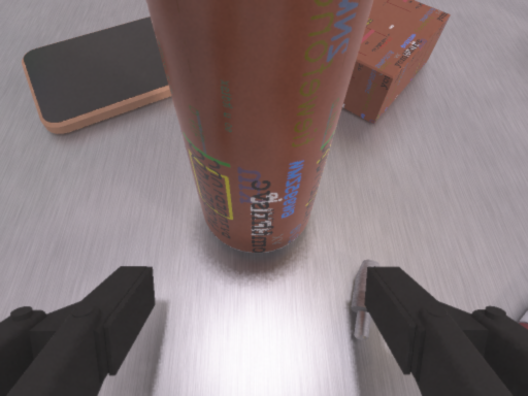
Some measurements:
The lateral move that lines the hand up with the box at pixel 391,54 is 3in to the right.
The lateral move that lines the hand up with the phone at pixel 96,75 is 4in to the left.
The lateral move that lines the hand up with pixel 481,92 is 6in to the right.
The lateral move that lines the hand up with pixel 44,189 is 4in to the left.
